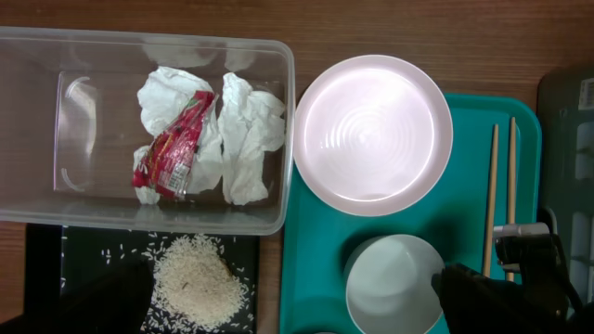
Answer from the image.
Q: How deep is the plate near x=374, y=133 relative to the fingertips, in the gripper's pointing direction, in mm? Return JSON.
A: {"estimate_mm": 281}
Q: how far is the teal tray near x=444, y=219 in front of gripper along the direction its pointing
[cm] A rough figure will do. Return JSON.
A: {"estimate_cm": 24}
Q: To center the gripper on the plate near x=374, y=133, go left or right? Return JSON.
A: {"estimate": "right"}
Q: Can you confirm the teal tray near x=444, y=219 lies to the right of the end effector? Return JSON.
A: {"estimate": true}
